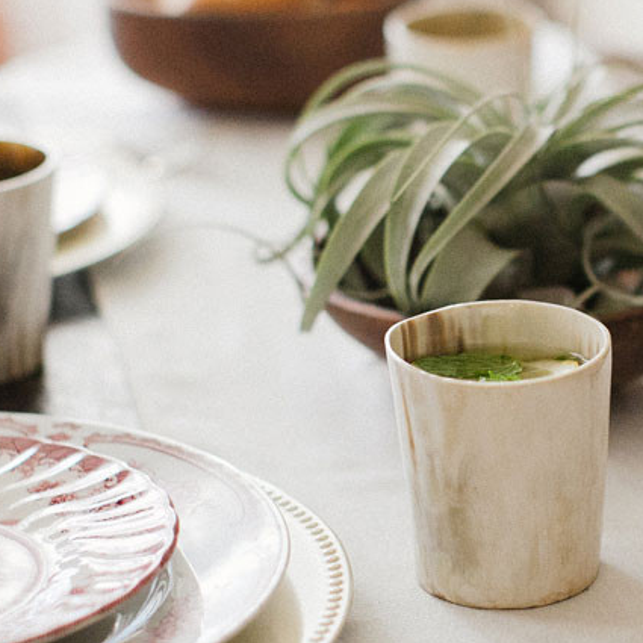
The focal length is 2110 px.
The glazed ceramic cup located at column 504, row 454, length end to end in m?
Around 0.12 m
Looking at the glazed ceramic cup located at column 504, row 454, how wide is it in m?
Around 0.08 m
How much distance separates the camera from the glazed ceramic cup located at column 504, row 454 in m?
Around 0.85 m
